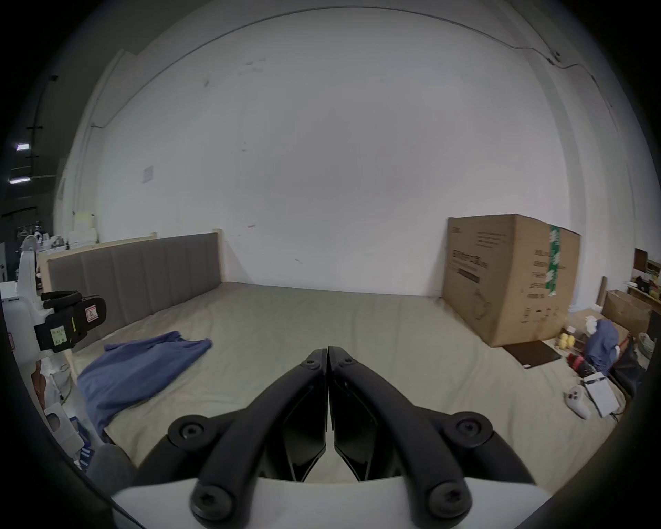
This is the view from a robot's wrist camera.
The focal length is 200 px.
Q1. Need to know the nearer one: pixel (x=244, y=340) or pixel (x=172, y=296).
A1. pixel (x=244, y=340)

Q2. From the camera's viewpoint, is pixel (x=174, y=356) closer in than pixel (x=457, y=355)?
A2. yes

Q3. Find the real distance, not the image one, between pixel (x=289, y=167) and pixel (x=457, y=355).
A3. 1279 mm

